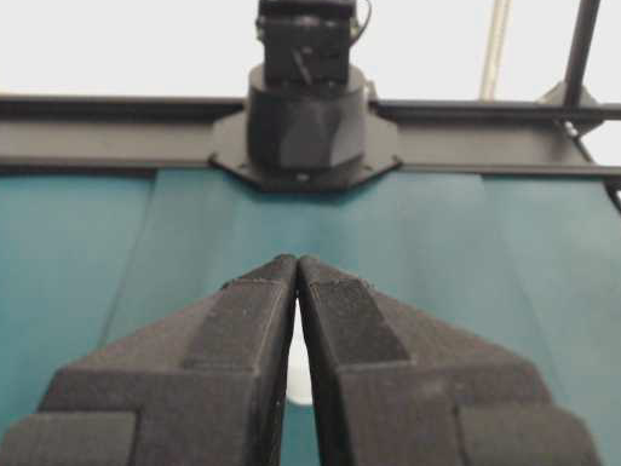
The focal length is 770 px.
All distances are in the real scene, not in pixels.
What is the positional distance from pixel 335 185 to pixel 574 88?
351mm

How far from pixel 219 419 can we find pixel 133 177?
68.7 cm

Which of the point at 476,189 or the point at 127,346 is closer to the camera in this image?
the point at 127,346

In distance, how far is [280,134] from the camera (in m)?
0.715

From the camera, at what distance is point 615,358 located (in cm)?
53.2

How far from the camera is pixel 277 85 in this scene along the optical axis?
706mm

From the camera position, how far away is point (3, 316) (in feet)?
1.817

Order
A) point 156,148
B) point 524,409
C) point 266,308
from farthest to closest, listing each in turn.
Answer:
point 156,148 > point 266,308 > point 524,409

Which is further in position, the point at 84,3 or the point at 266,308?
the point at 84,3

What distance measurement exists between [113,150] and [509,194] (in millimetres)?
399

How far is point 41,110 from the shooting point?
2.841 ft

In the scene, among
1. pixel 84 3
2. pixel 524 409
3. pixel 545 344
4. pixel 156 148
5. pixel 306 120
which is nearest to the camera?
pixel 524 409

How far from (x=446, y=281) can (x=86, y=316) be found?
0.891 ft

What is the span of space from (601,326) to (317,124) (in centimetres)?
30.1

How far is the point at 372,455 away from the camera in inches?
3.17

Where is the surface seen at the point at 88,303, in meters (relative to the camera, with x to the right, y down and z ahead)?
(-0.165, 0.052, 0.571)

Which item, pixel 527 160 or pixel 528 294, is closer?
pixel 528 294

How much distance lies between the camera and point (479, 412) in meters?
0.085

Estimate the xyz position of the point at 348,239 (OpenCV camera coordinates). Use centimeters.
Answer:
(3.2, 0.5, 65.0)

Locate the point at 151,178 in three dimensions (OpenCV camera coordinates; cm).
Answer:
(-15.5, -5.3, 75.1)

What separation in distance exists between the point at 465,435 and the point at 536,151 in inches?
30.61

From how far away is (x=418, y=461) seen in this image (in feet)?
0.260

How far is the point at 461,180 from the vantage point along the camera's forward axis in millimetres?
751
